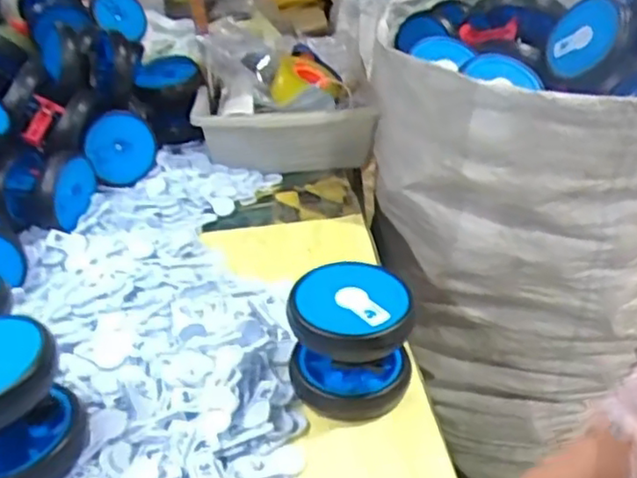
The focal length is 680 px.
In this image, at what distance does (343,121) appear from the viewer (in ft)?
3.873

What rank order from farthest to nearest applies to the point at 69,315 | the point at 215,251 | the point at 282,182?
the point at 282,182, the point at 215,251, the point at 69,315

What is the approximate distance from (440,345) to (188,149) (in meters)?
0.596

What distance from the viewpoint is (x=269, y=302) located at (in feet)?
2.907

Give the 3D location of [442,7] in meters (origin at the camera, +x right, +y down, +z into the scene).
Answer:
(0.260, -0.486, 1.424)

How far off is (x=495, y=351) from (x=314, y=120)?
51.3 centimetres

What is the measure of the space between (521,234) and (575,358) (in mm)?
286

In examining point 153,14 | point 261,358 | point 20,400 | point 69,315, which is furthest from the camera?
point 153,14

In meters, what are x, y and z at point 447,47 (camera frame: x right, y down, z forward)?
(0.191, -0.283, 1.003)

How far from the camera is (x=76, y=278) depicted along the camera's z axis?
0.985 meters

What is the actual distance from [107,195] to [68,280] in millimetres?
225

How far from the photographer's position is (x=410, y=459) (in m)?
0.708

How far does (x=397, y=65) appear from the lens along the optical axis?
1041 millimetres

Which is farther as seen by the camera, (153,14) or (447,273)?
(153,14)

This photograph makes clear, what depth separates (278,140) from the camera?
49.82 inches

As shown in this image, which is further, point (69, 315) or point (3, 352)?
point (69, 315)

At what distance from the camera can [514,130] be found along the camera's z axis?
91.0 cm

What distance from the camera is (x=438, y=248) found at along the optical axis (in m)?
1.064

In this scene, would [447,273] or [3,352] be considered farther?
[447,273]

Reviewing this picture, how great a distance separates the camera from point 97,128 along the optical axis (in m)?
1.151

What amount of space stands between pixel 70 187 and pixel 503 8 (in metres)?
0.752

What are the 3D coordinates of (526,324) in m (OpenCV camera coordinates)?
(0.337, 0.139, 1.098)

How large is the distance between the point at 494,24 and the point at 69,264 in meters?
0.788
